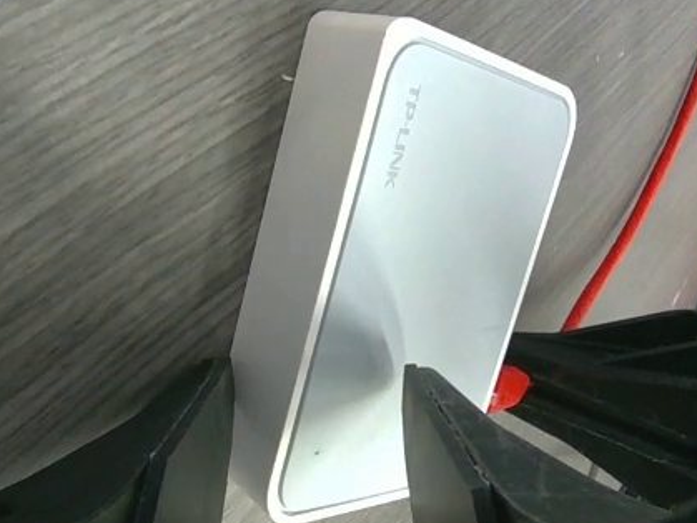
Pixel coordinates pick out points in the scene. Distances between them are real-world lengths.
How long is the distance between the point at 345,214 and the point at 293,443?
0.048m

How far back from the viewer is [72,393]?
12.4 cm

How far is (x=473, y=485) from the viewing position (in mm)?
80

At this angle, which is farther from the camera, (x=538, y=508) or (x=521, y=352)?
(x=521, y=352)

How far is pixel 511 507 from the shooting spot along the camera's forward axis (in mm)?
71

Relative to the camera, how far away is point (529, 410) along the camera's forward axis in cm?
22.9

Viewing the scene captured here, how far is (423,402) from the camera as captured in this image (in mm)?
116

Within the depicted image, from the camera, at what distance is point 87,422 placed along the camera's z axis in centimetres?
12.9

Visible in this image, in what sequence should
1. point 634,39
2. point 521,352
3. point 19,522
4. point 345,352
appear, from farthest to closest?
point 634,39, point 521,352, point 345,352, point 19,522

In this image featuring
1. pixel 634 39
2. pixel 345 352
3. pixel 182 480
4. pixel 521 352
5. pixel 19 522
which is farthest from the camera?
pixel 634 39

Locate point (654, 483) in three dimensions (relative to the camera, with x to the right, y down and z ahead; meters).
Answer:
(0.087, 0.063, 0.204)

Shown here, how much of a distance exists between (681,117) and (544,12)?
166mm

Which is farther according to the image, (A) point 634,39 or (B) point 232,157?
(A) point 634,39

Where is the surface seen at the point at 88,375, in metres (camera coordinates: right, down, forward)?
(-0.046, 0.020, 0.126)

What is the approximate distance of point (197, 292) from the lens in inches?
5.51

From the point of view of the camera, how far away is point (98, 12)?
4.21 inches

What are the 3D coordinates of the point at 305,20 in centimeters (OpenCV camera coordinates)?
(-0.9, -4.6, 14.0)

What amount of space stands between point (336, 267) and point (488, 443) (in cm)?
5.3

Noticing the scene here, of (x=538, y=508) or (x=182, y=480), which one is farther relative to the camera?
(x=182, y=480)

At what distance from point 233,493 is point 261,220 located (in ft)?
0.225

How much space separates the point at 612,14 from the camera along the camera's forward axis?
25.1 cm

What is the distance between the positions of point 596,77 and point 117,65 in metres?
0.195
